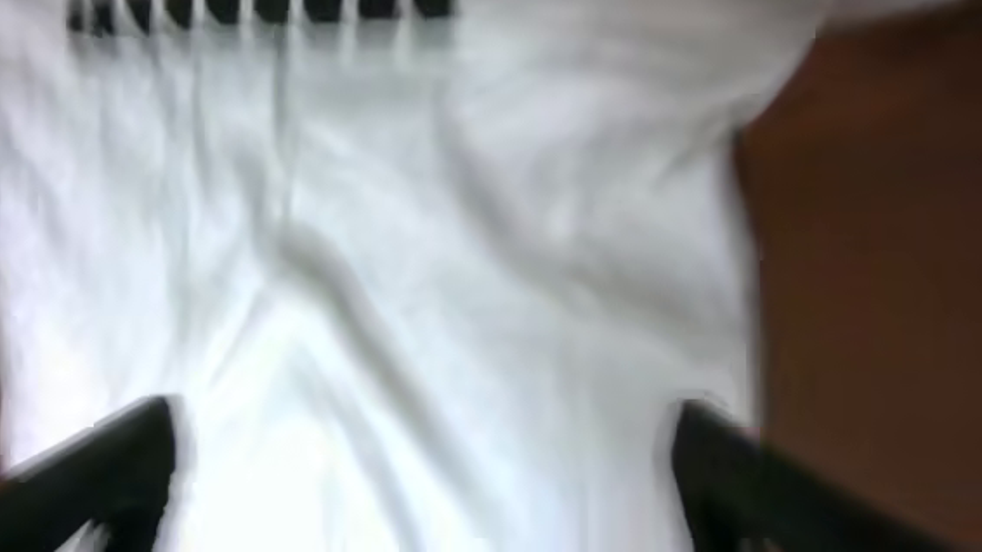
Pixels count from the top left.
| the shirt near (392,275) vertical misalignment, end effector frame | 6.8 cm down |
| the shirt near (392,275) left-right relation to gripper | Left |
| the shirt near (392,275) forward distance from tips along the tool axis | 18.5 cm |
